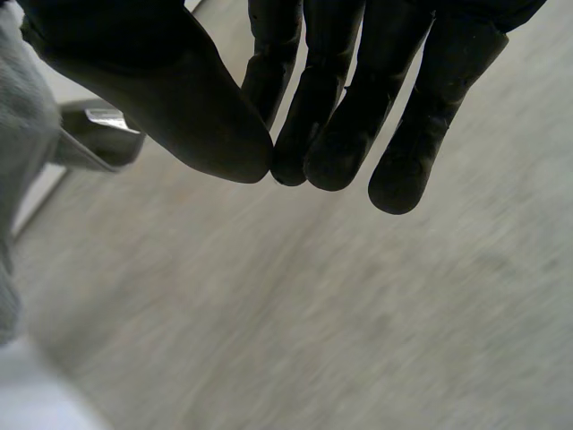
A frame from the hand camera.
Q1. closer one? point (125, 198) / point (563, 192)
A1. Point (563, 192).

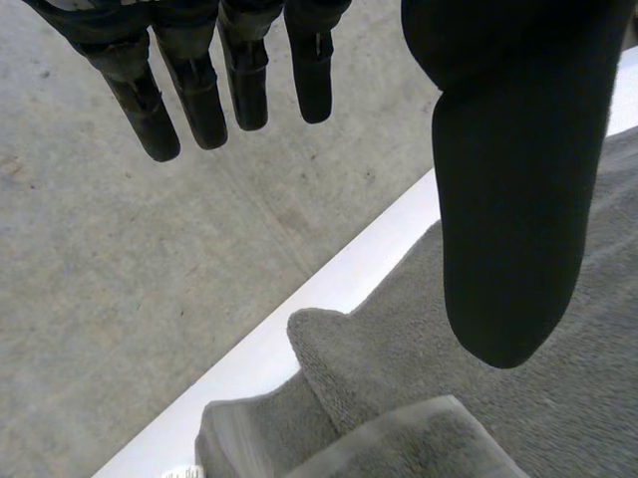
Q2. closer one? point (362, 65) / point (27, 438)
A2. Point (27, 438).

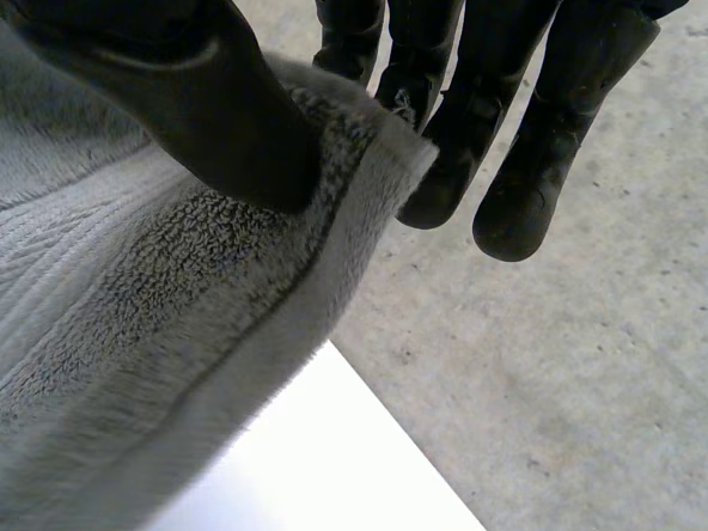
Q3. closer one? point (524, 378) / point (372, 359)
A3. Point (524, 378).

